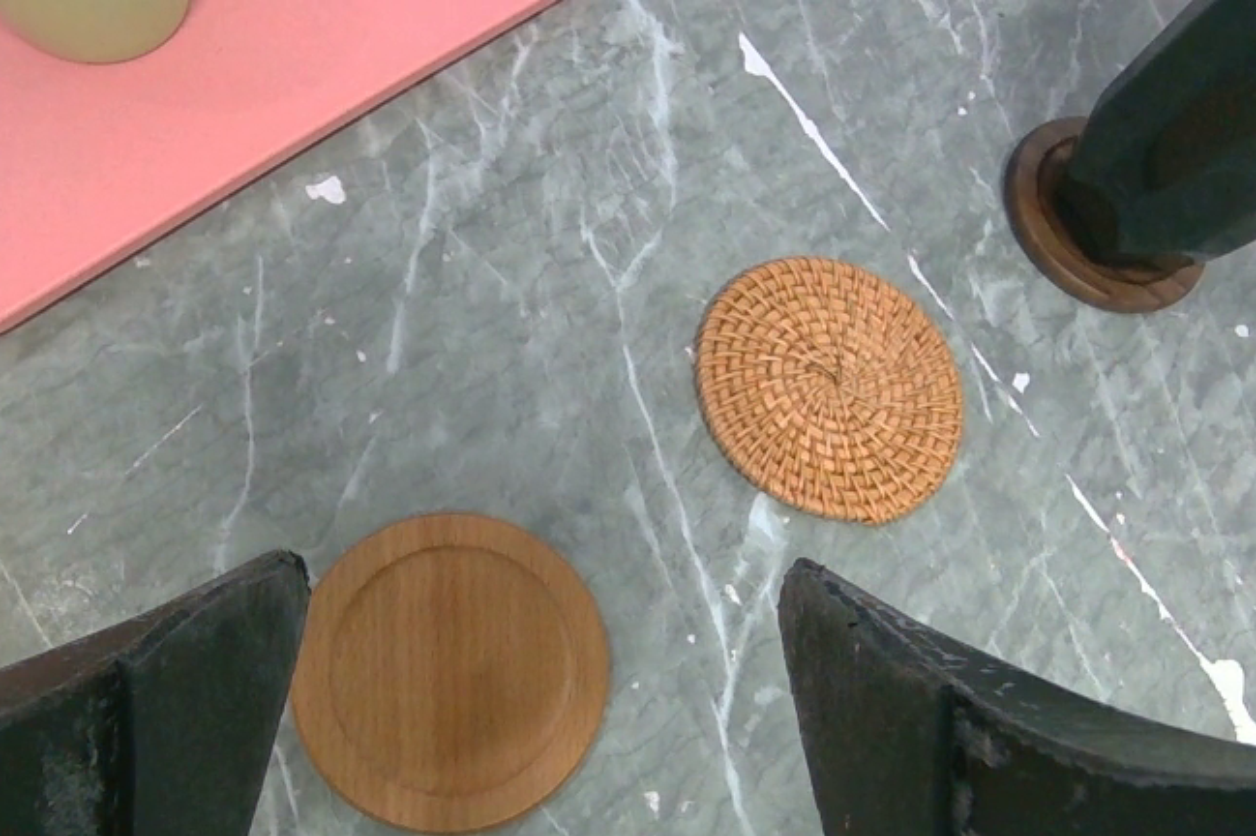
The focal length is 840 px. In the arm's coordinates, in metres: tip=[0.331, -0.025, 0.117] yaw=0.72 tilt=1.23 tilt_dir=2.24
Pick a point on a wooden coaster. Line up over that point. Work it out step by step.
Wooden coaster: at (451, 672)
Going straight down, the gripper lands at: (498, 641)
Offset right in the picture ≈ -0.013 m
Offset up in the picture ≈ -0.009 m
Picture right, in the arm's axes = (cos(yaw), sin(yaw)) = (cos(0.72), sin(0.72)) = (0.752, 0.659)
Picture up, in the arm's axes = (-sin(yaw), cos(yaw)) = (-0.659, 0.752)
Move = offset right × picture right + offset up × picture up = -0.013 × (0.752, 0.659) + (-0.009) × (-0.659, 0.752) = (-0.004, -0.015) m
Goal = tip + move = (0.331, -0.025) + (-0.004, -0.015) = (0.327, -0.040) m
Distance to move = √((-0.004)² + (-0.015)²) = 0.016 m
Lined up already (within 0.02 m)? 0.016 < 0.02, so yes
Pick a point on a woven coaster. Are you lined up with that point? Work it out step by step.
Woven coaster: at (829, 386)
Going straight down, the gripper lands at: (498, 641)
Offset right in the picture ≈ 0.111 m
Offset up in the picture ≈ 0.092 m
Picture right, in the arm's axes = (cos(yaw), sin(yaw)) = (cos(0.72), sin(0.72)) = (0.752, 0.659)
Picture up, in the arm's axes = (-sin(yaw), cos(yaw)) = (-0.659, 0.752)
Move = offset right × picture right + offset up × picture up = 0.111 × (0.752, 0.659) + 0.092 × (-0.659, 0.752) = (0.023, 0.142) m
Goal = tip + move = (0.331, -0.025) + (0.023, 0.142) = (0.354, 0.117) m
Distance to move = √(0.023² + 0.142²) = 0.144 m
Lined up (within 0.02 m)? 0.144 ≥ 0.02, so no
